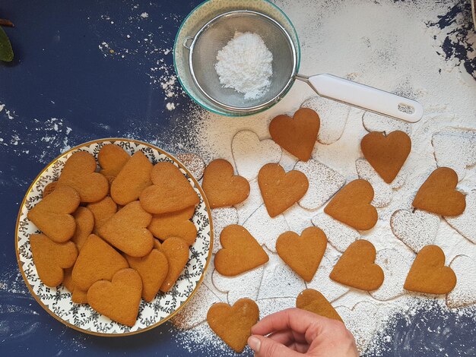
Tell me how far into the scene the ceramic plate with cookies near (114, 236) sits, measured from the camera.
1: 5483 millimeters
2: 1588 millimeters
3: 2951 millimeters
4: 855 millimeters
4
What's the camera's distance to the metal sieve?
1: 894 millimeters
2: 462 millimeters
1
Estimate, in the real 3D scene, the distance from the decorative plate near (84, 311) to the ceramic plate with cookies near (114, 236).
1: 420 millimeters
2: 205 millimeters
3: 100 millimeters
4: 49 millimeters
3
